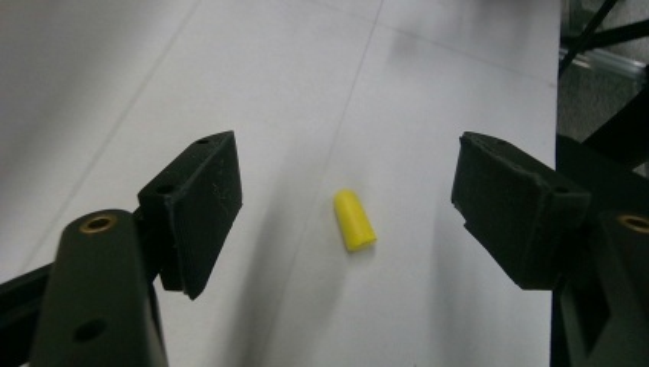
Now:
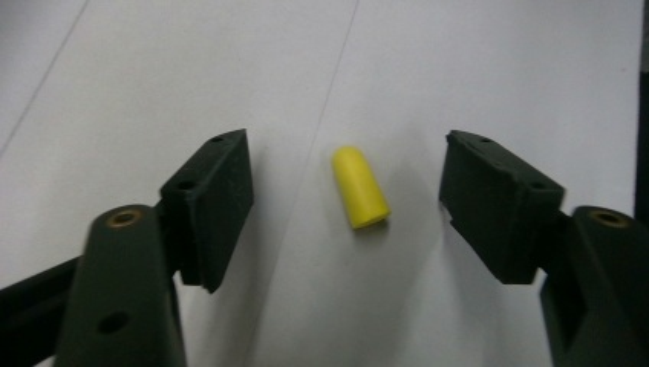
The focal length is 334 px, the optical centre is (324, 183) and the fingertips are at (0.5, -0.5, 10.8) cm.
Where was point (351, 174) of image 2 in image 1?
[348, 209]
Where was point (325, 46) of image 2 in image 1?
[329, 114]
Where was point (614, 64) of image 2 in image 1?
[538, 137]
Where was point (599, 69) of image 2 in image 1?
[527, 141]
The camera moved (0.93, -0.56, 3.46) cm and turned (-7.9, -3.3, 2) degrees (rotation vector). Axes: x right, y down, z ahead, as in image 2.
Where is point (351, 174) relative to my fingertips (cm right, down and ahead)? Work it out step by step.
Match in image 1: (348, 209)
Lens distortion: small
With the camera's turn undone = (348, 209) rotated by (7.9, 3.3, -2) degrees = (368, 162)
Shift in x = 368 - 351 = 17 px
Pixels from centre = 368 - 324 = 44 px
Depth = (focal length * move right - pixels from centre * move ahead) / shift = (334 * 0.93 - 44 * 3.46) / 17 = (310.62 - 152.24) / 17 = 158.38 / 17 = 9.3 cm
Right of the camera = (x - centre x) * depth / focal length = (351 - 324) * 9.3 / 334 = 0.8 cm
Down from the camera = (y - centre y) * depth / focal length = (174 - 183) * 9.3 / 334 = -0.3 cm
From the fingertips = (right, down, depth) - fingertips = (0.8, -0.3, 9.3) - (0.5, -0.5, 10.8) = (0.3, 0.2, -1.5) cm
Between the fingers? yes
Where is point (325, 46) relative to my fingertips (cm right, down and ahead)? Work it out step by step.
Match in image 1: (329, 114)
Lens distortion: small
With the camera's turn undone = (329, 114) rotated by (7.9, 3.3, -2) degrees = (346, 64)
Shift in x = 346 - 325 = 21 px
Pixels from centre = 346 - 324 = 22 px
Depth = (focal length * move right - pixels from centre * move ahead) / shift = (334 * 0.93 - 22 * 3.46) / 21 = (310.62 - 76.12) / 21 = 234.5 / 21 = 11.2 cm
Right of the camera = (x - centre x) * depth / focal length = (325 - 324) * 11.2 / 334 = 0.0 cm
Down from the camera = (y - centre y) * depth / focal length = (46 - 183) * 11.2 / 334 = -4.6 cm
From the fingertips = (right, down, depth) - fingertips = (0.0, -4.6, 11.2) - (0.5, -0.5, 10.8) = (-0.5, -4.1, 0.4) cm
Between the fingers? no
